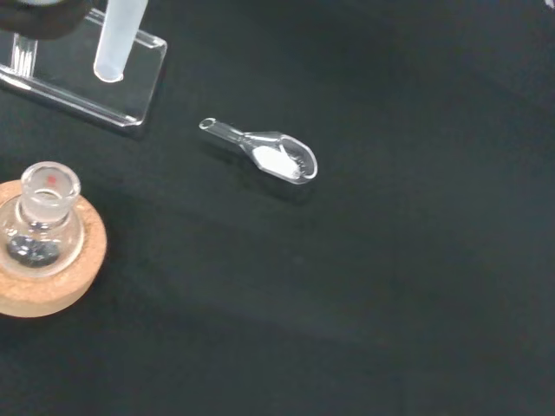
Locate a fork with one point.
I can't tell, because I don't see any fork.
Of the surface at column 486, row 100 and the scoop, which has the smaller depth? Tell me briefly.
I'd say the scoop.
